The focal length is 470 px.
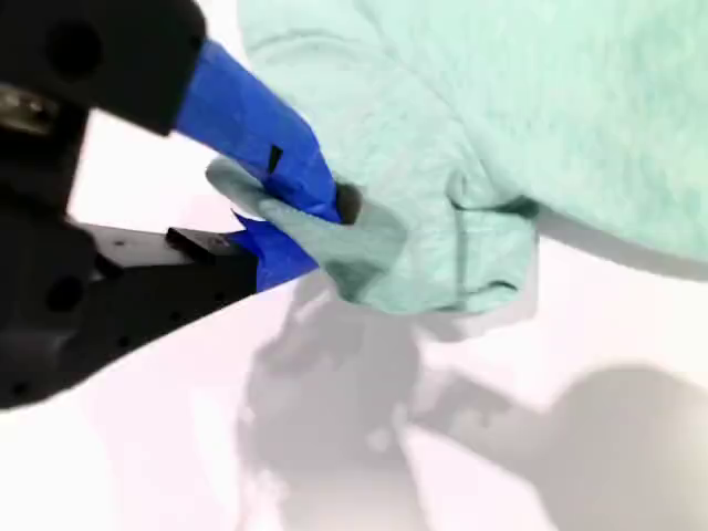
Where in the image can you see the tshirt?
(530, 100)

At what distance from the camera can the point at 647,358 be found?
8.0 centimetres

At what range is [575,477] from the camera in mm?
88

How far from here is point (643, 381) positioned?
0.08m

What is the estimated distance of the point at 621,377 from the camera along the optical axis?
0.08 meters

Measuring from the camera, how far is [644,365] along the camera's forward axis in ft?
0.26

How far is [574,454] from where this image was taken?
3.47 inches

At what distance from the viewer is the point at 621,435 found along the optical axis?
0.08 meters

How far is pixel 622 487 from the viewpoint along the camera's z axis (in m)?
0.08
